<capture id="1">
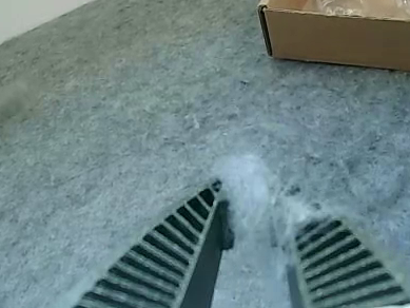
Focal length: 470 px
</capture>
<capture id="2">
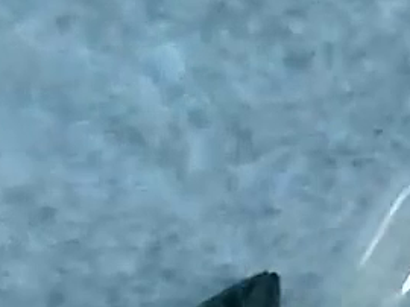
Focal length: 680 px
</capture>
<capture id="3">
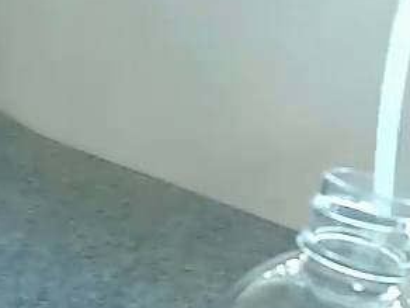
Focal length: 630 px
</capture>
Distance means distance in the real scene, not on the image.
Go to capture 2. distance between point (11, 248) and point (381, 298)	2.7 inches
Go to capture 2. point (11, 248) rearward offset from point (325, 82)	0.9 inches
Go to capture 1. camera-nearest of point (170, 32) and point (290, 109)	Point (290, 109)
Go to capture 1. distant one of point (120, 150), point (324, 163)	Point (120, 150)
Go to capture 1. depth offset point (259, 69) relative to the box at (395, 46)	2.1 inches
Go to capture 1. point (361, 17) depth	10.3 inches
